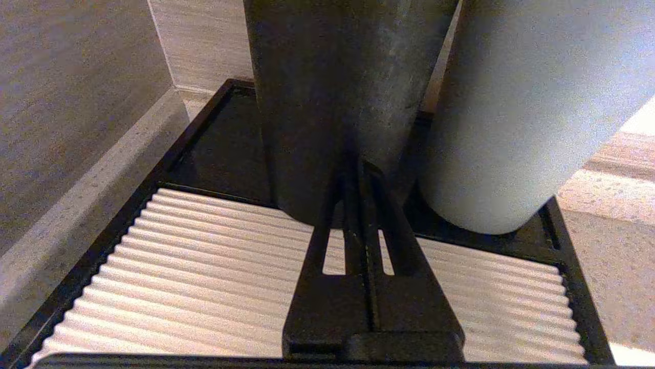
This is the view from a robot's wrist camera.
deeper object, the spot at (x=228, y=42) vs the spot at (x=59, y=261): spot at (x=228, y=42)
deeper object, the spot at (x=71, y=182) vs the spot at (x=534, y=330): spot at (x=71, y=182)
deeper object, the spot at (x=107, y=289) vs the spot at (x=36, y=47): spot at (x=36, y=47)
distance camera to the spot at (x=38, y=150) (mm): 174
